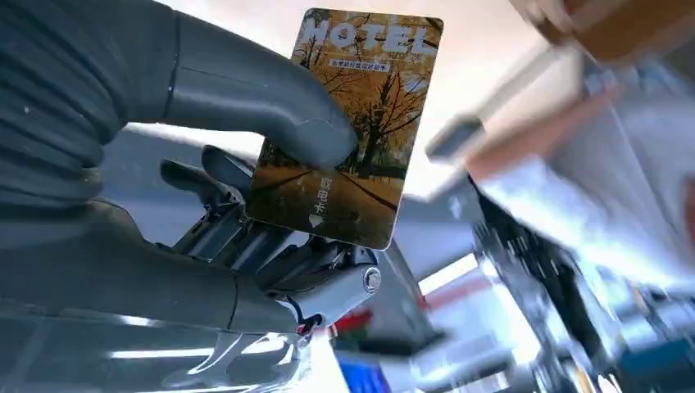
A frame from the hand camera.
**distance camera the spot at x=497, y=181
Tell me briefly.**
21.7 inches, roughly.

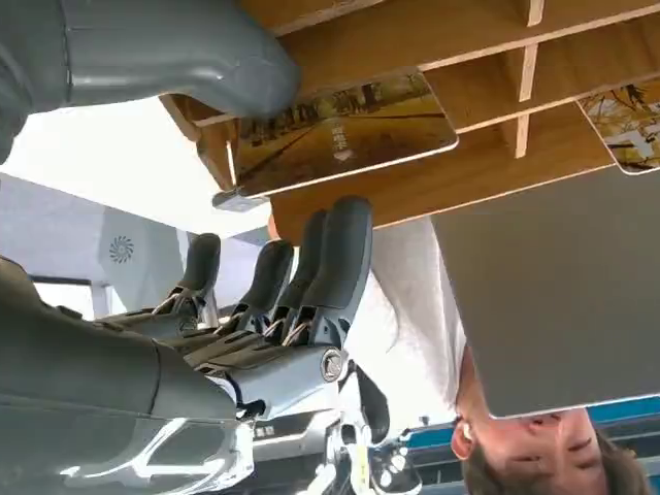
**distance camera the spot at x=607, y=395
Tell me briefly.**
10.1 inches, roughly.

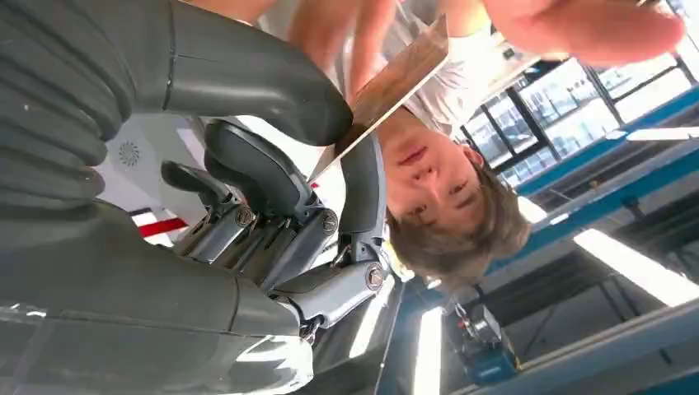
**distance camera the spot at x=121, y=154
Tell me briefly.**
52.1 inches, roughly.

